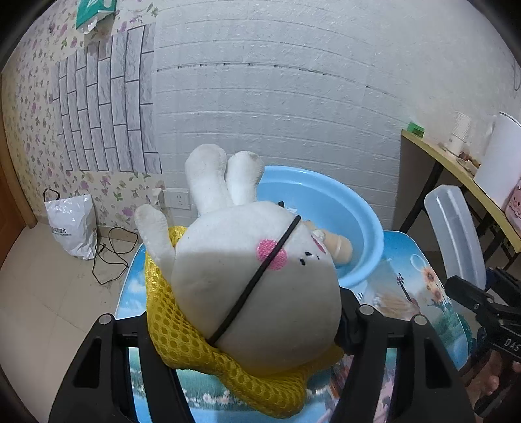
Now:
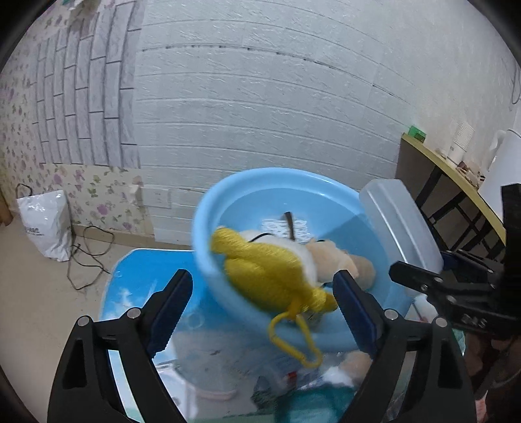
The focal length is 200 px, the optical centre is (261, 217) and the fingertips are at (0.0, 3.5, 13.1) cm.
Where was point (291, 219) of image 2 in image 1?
[284, 207]
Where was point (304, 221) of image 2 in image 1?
[295, 209]
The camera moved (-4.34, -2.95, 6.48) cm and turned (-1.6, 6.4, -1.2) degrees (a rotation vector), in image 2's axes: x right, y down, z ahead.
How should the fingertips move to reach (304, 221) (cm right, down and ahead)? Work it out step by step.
Same point in image 1: (295, 209)
Lens distortion: small
Corrected for the turn = (295, 209) rotated by (1.6, -6.4, 1.2) degrees = (273, 204)
Parallax in x = 273 - 304 = -31 px
Pixels from centre = 273 - 261 = 12 px
Depth = (focal length * move right - pixels from centre * move ahead) / parallax = (200 * (-4.34) - 12 * 6.48) / (-31) = (-868 - 77.76) / (-31) = -945.76 / (-31) = 30.5 cm
Right of the camera = (x - centre x) * depth / focal length = (304 - 261) * 30.5 / 200 = 6.6 cm
Down from the camera = (y - centre y) * depth / focal length = (221 - 217) * 30.5 / 200 = 0.6 cm
From the fingertips = (right, down, depth) - fingertips = (6.6, 0.6, 30.5) - (0.0, 3.5, 13.1) = (6.6, -2.9, 17.4) cm
Between the fingers? no
